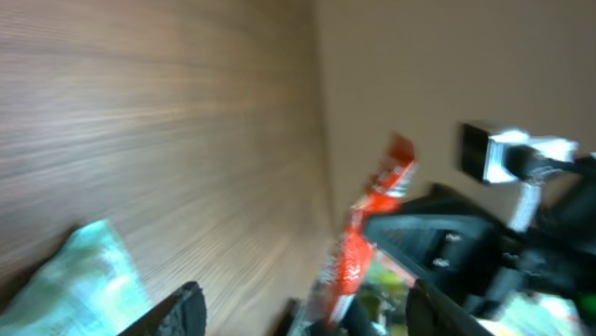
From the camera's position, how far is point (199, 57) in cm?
37.7

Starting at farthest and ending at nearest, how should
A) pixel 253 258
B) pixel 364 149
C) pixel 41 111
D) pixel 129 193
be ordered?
pixel 364 149 → pixel 253 258 → pixel 129 193 → pixel 41 111

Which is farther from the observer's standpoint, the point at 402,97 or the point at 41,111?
the point at 402,97

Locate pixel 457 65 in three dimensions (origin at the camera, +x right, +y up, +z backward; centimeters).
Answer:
(36.7, 23.6, -79.7)

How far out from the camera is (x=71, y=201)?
9.10 inches

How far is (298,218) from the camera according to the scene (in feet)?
2.176

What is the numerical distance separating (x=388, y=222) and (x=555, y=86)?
0.751m

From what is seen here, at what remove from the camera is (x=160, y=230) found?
1.011 feet

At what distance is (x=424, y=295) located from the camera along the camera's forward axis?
8.2cm

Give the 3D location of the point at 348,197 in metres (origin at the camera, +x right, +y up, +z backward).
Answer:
(0.137, -0.079, -0.946)

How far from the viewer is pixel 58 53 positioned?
0.227 metres

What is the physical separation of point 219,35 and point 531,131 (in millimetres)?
730

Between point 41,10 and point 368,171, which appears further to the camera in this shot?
point 368,171

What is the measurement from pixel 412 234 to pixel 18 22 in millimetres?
275

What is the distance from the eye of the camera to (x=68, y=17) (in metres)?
0.235

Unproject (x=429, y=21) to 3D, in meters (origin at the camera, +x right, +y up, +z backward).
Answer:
(0.299, 0.334, -0.792)

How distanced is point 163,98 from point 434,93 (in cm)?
68.5

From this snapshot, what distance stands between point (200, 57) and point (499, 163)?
30.4 cm

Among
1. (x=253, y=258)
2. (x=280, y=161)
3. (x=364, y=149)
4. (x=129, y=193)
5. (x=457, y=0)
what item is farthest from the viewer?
(x=364, y=149)

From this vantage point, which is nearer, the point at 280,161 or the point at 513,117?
the point at 280,161

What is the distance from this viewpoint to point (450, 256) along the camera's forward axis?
237mm

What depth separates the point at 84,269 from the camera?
0.697ft

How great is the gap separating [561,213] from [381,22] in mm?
692
